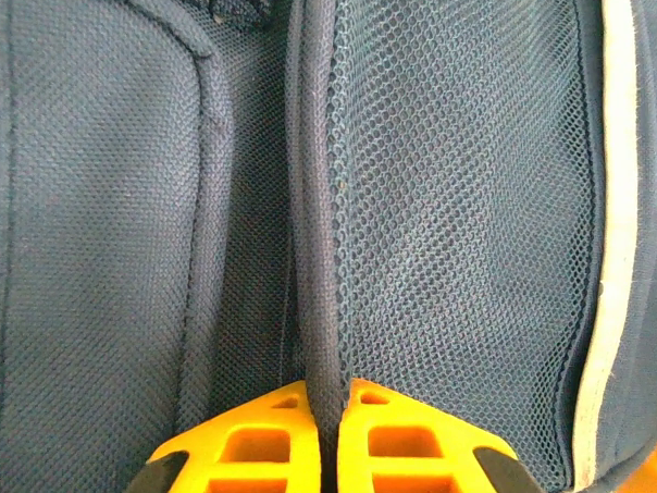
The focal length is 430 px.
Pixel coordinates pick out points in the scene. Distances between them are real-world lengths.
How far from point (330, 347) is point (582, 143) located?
10.6cm

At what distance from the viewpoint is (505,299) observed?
11.0 centimetres

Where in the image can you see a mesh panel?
(458, 225)

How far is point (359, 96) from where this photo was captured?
0.09 metres

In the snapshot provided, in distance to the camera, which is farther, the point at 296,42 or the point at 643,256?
the point at 643,256

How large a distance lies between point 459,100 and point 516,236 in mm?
40

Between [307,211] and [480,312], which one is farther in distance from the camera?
[480,312]

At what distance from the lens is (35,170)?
0.259ft

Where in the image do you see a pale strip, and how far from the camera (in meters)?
[616, 204], 0.126 meters

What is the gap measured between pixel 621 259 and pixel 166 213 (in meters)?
0.13

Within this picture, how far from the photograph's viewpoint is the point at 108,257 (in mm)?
88

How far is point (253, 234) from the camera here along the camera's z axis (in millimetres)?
97

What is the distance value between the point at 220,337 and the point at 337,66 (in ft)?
0.20

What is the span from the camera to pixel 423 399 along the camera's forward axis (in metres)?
0.10

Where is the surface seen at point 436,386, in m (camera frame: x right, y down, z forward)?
(0.025, 0.033, 0.099)

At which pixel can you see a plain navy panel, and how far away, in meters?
(88,258), 0.089 meters

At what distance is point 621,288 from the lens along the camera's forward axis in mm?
125

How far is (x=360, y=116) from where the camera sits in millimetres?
88

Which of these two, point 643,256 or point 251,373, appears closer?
point 251,373

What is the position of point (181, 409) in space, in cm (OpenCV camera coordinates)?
(-3.0, 3.4, 8.7)
